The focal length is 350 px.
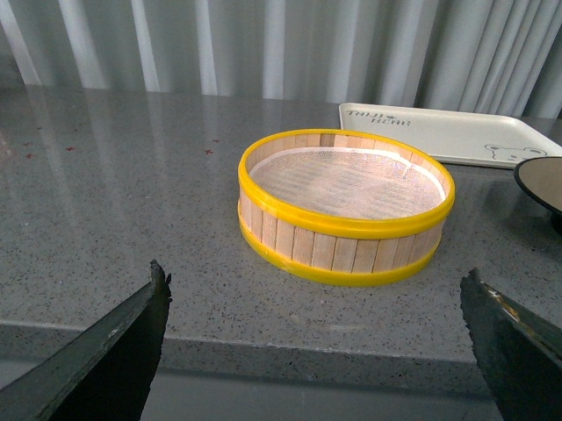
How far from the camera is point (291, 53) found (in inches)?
29.85

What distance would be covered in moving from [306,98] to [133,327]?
813mm

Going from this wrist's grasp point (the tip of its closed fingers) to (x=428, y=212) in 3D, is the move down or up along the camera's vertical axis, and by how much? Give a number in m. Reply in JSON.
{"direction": "up", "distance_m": 0.024}

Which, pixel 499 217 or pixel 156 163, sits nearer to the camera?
pixel 499 217

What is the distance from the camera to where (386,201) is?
0.375 metres

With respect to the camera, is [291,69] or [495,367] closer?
[495,367]

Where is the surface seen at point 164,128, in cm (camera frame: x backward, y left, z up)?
(-61.3, 20.4, 15.4)

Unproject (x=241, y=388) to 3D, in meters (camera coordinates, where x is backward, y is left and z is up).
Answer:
(-0.265, 0.030, -0.131)

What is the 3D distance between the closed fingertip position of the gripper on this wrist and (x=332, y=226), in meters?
0.173

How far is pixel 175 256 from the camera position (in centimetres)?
32.4

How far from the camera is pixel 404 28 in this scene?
714 mm

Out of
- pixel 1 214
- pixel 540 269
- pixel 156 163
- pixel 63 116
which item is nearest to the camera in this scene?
pixel 540 269

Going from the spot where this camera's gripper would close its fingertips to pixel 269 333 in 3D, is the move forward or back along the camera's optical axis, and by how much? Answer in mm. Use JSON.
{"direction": "forward", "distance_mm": 155}

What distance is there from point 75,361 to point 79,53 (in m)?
0.912

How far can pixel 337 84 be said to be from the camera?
789mm

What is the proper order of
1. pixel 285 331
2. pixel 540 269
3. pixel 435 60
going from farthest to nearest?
1. pixel 435 60
2. pixel 540 269
3. pixel 285 331

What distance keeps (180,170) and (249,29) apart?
44.7cm

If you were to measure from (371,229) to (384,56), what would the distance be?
635 millimetres

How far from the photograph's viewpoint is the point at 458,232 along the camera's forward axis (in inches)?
15.04

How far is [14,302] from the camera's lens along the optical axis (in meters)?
0.271

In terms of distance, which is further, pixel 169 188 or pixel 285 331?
pixel 169 188

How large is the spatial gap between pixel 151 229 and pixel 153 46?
56.7cm

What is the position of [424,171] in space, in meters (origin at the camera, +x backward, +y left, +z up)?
(-0.393, -0.162, 0.050)

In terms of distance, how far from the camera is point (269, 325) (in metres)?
0.262

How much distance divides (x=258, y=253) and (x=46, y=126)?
50.7 cm

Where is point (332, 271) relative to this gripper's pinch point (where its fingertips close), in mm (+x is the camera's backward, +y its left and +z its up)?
(-191, -34, -25)

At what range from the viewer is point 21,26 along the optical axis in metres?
0.747
